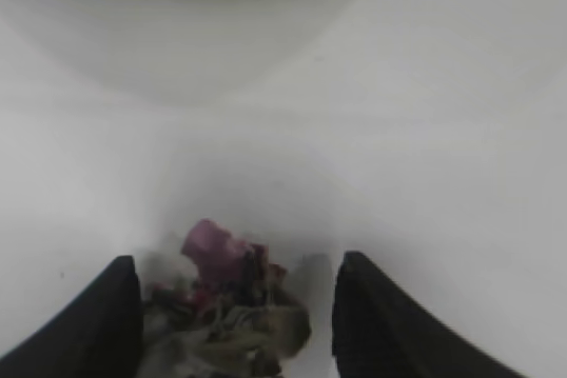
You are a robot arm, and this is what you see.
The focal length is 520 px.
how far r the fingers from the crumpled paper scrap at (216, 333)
1.5 cm

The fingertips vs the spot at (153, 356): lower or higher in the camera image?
higher

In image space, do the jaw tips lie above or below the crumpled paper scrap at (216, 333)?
above

